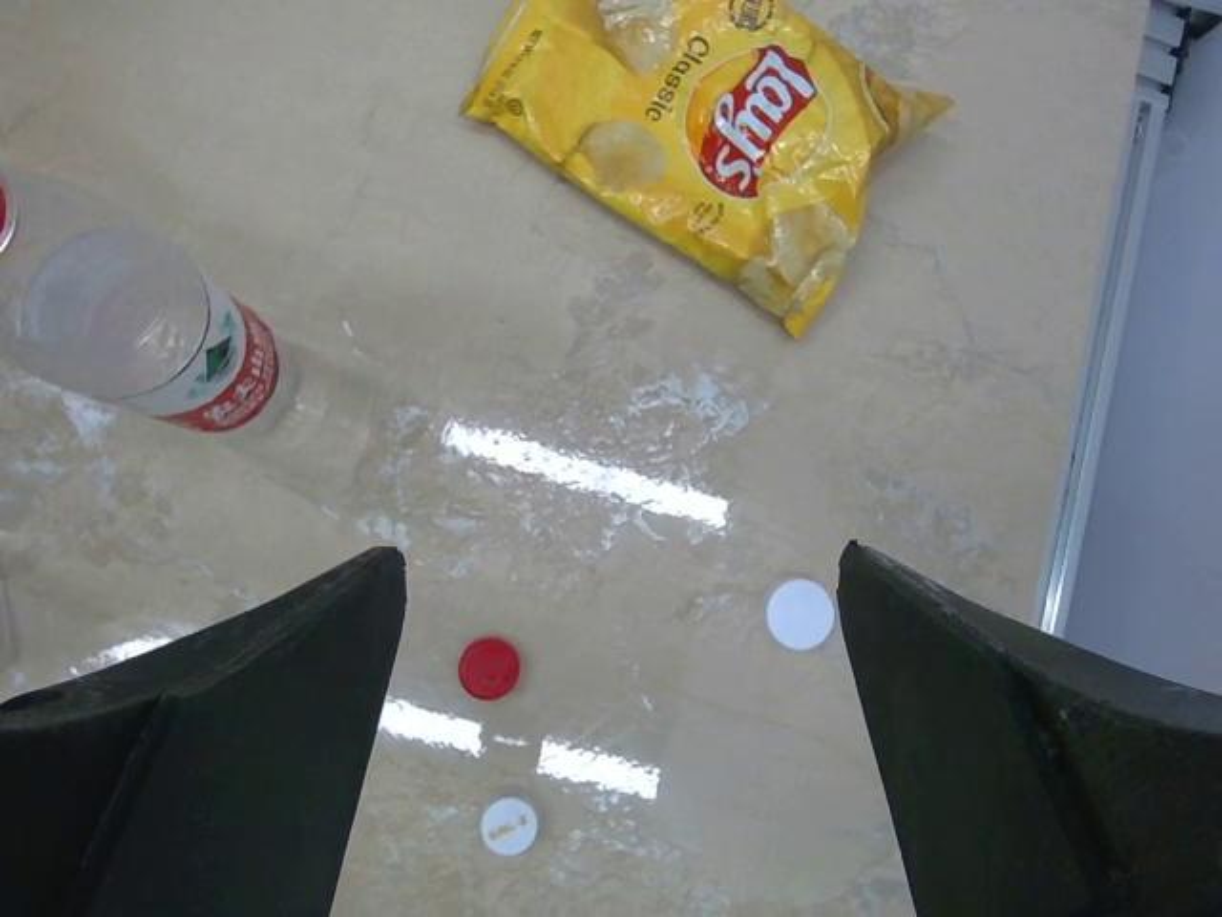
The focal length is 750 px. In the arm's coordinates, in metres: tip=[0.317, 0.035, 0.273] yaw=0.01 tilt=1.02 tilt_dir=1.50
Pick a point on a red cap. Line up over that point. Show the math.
Red cap: pixel (489, 667)
Spot straight below the gripper: (561, 571)
Error right in the image ≈ -0.036 m
Error up in the image ≈ -0.050 m
Image right, in the arm's axes = (cos(yaw), sin(yaw)) = (cos(0.01), sin(0.01)) = (1.000, 0.010)
Image up, in the arm's axes = (-sin(yaw), cos(yaw)) = (-0.010, 1.000)
Move = error right · image right + error up · image up = -0.036 · (1.000, 0.010) + (-0.050) · (-0.010, 1.000) = (-0.035, -0.050) m
Goal = tip + move = (0.317, 0.035) + (-0.035, -0.050) = (0.282, -0.015) m
Distance to move = √((-0.035)² + (-0.050)²) = 0.061 m
Already lined up (within 0.02 m)? 0.061 ≥ 0.02, so no
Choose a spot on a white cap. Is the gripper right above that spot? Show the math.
White cap: pixel (510, 822)
Spot straight below the gripper: (561, 571)
Error right in the image ≈ -0.024 m
Error up in the image ≈ -0.127 m
Image right, in the arm's axes = (cos(yaw), sin(yaw)) = (cos(0.01), sin(0.01)) = (1.000, 0.010)
Image up, in the arm's axes = (-sin(yaw), cos(yaw)) = (-0.010, 1.000)
Move = error right · image right + error up · image up = -0.024 · (1.000, 0.010) + (-0.127) · (-0.010, 1.000) = (-0.023, -0.127) m
Goal = tip + move = (0.317, 0.035) + (-0.023, -0.127) = (0.294, -0.092) m
Distance to move = √((-0.023)² + (-0.127)²) = 0.129 m
Lined up (within 0.02 m)? 0.129 ≥ 0.02, so no
